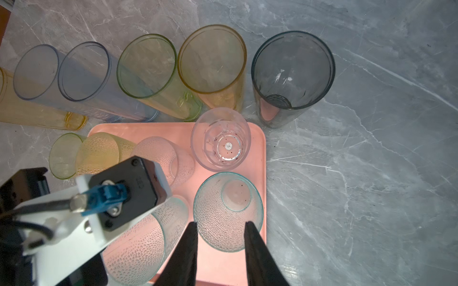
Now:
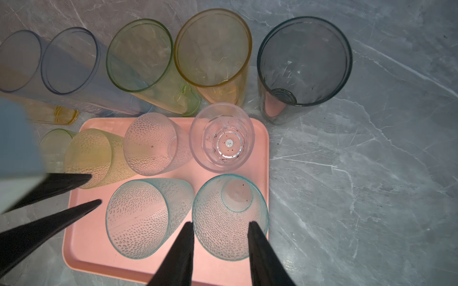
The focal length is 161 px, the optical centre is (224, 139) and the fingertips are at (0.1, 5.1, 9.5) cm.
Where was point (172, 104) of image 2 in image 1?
[175, 109]
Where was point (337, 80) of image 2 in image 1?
[323, 86]
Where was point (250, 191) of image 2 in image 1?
[248, 192]
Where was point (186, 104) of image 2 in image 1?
[188, 109]
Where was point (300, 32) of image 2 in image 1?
[290, 44]
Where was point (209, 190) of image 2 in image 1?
[209, 189]
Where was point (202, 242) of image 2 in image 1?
[203, 235]
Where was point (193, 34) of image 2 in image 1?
[194, 46]
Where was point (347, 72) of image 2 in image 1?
[331, 79]
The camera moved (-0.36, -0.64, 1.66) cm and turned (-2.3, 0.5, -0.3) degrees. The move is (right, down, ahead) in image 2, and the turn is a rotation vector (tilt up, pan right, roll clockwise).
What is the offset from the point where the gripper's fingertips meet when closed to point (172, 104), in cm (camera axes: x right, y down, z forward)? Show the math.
Match in image 1: (175, 109)
Lens distortion: small
Corrected for the turn = (175, 109) rotated by (2.3, -0.5, 0.3) degrees = (173, 102)
Parallax in y = 102 − 104 = -2 px, too small to triangulate
Depth by eye ≈ 23.4 cm
Right of the camera ≈ -7.5 cm
Down from the camera ≈ -4.9 cm
From the fingertips = (right, down, depth) − fingertips = (-7.5, -4.9, 23.4) − (0.1, 5.1, 9.5) = (-7.6, -10.0, 13.9) cm
Between the fingers? no
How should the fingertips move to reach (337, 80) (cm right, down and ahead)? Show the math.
Match in image 1: (323, 86)
Lens distortion: small
Corrected for the turn = (323, 86) rotated by (2.3, -0.5, 0.3) degrees = (323, 80)
Parallax in x = 323 − 337 = -14 px
Pixels from centre = 323 − 224 = 99 px
Depth = (focal length × move right − pixels from centre × move ahead) ÷ parallax = (161 × (-0.36) − 99 × 1.66) ÷ (-14) = (-57.96 − 164.34) ÷ (-14) = -222.3 ÷ (-14) = 15.9 cm
Right of the camera ≈ 11.3 cm
Down from the camera ≈ -5.5 cm
From the fingertips = (right, down, depth) − fingertips = (11.3, -5.5, 15.9) − (0.1, 5.1, 9.5) = (11.2, -10.6, 6.4) cm
Between the fingers? no
